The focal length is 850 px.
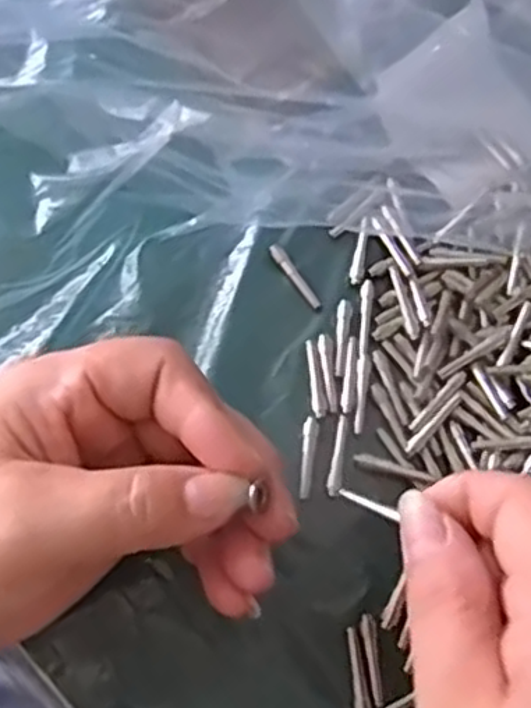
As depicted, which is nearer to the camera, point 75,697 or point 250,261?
point 75,697

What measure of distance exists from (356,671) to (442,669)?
76 millimetres

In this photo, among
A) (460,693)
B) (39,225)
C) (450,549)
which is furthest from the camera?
(39,225)

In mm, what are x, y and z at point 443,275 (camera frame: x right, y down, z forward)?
(69, -30, 326)

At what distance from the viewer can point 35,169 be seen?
27.2 cm

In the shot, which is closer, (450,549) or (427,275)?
(450,549)

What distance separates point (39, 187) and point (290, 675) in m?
0.18

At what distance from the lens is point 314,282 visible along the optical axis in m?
0.33

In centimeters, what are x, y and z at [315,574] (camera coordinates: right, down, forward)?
(1.8, 7.7, 30.2)

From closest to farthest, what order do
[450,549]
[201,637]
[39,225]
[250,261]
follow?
1. [450,549]
2. [39,225]
3. [201,637]
4. [250,261]

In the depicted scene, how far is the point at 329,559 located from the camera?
304 millimetres

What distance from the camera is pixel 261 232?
0.33 meters

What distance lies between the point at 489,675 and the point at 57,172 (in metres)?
0.19

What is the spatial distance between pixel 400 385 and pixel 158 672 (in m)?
0.13

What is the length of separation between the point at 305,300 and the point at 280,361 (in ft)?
0.09

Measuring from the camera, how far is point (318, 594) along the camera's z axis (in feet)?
0.99

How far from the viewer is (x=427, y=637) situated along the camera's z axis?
0.752 ft

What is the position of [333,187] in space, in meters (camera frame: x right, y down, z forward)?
(0.027, -0.066, 0.334)

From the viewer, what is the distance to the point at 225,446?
245 millimetres

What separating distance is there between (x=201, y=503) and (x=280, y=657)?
8.4 cm

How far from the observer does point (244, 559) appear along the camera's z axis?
0.25m

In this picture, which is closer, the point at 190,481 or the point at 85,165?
the point at 190,481

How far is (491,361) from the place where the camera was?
1.029 ft
